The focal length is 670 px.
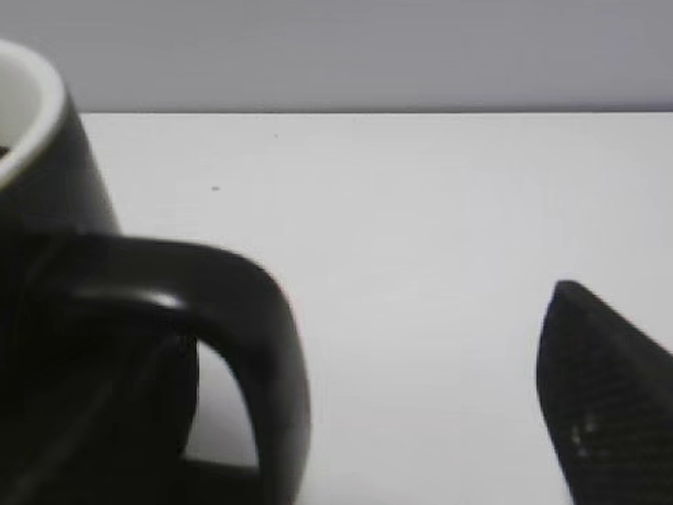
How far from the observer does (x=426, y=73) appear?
0.878 ft

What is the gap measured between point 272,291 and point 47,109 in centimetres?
3.8

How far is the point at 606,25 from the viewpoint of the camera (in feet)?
0.823

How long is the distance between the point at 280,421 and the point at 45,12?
0.235 meters

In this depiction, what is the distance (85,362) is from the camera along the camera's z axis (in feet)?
0.308

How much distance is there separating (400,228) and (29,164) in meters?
0.137

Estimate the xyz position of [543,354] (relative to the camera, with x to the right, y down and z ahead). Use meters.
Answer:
(0.037, 0.018, 0.119)

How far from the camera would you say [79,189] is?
92mm

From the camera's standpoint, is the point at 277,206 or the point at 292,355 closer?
the point at 292,355

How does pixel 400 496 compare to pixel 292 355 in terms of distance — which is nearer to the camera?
pixel 292 355

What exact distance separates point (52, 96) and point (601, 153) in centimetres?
19.9

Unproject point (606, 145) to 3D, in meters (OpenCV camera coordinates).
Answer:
(0.101, -0.040, 0.243)

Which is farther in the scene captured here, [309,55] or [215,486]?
[309,55]

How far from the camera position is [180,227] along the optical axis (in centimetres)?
21.2

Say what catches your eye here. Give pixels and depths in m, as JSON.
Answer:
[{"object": "mug", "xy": [19, 307], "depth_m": 0.082}]

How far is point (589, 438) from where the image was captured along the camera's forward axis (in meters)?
0.101

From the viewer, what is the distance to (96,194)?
98mm

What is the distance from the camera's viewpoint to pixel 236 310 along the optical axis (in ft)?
0.264
